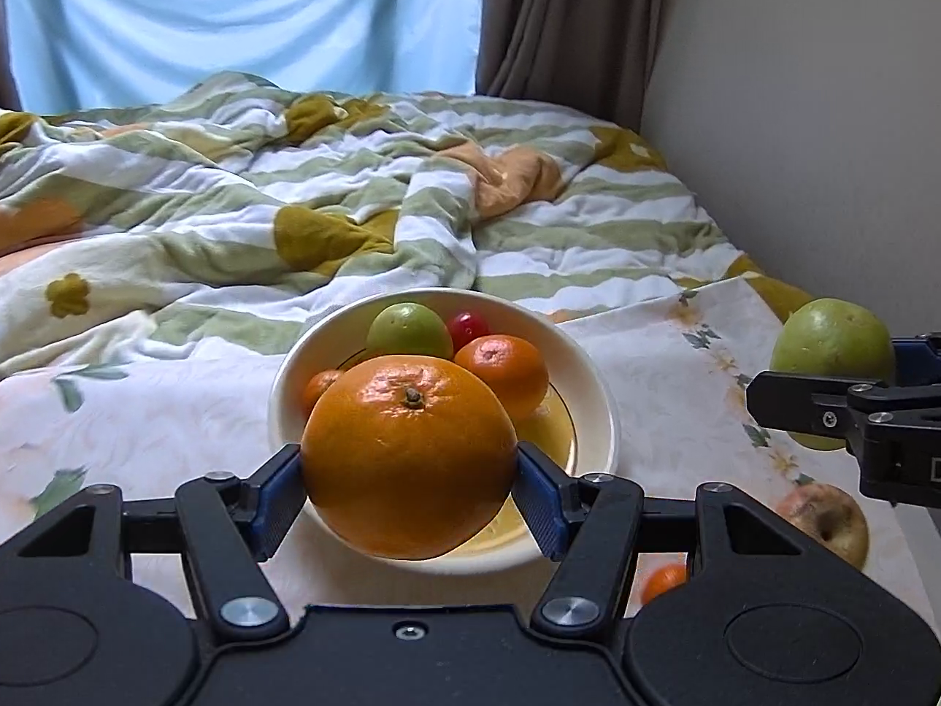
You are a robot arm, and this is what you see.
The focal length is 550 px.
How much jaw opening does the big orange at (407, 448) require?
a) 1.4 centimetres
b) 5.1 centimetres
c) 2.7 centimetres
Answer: b
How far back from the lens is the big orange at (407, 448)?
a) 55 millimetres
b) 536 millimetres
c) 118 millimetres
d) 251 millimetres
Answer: c
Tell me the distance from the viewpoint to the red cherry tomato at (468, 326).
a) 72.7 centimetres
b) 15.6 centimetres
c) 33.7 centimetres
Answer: c
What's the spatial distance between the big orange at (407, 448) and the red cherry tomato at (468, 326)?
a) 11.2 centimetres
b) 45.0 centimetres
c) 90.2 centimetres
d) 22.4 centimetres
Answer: d
